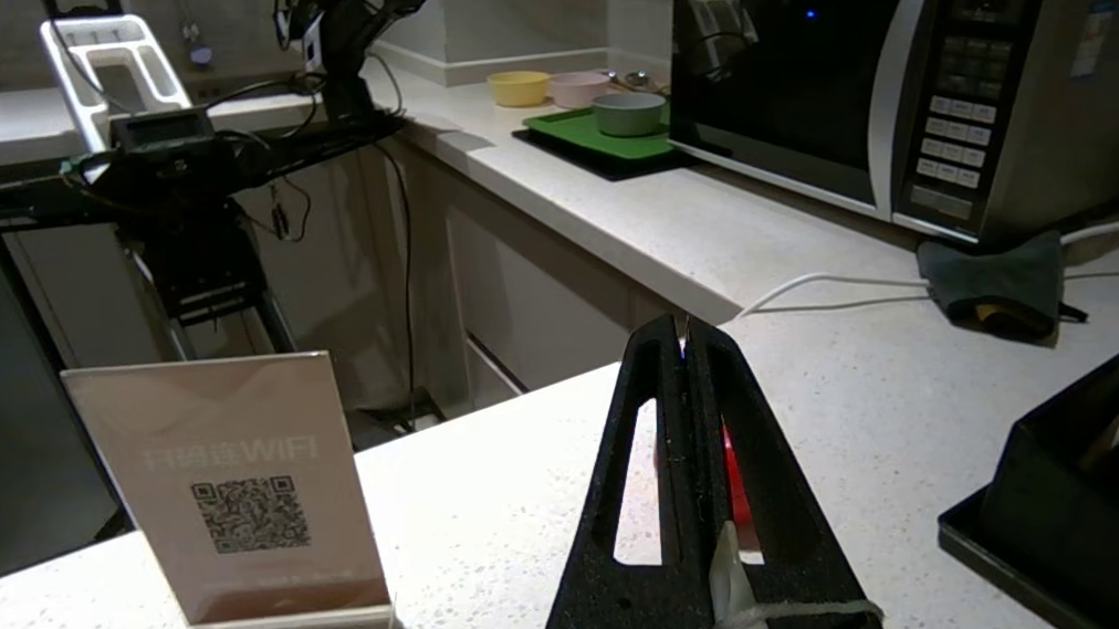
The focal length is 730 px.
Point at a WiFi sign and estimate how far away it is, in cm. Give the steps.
Pixel: (237, 503)
Edge pixels: (143, 537), (360, 481)
Apparent size = sqrt((360 - 143)**2 + (537 - 481)**2) = 224 px
True size ~ 10.0 cm
Depth = focal length * true size / apparent size = 730 * 10.0 / 224 = 32.6 cm
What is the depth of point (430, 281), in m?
1.56
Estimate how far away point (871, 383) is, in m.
0.55
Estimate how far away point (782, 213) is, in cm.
86.6
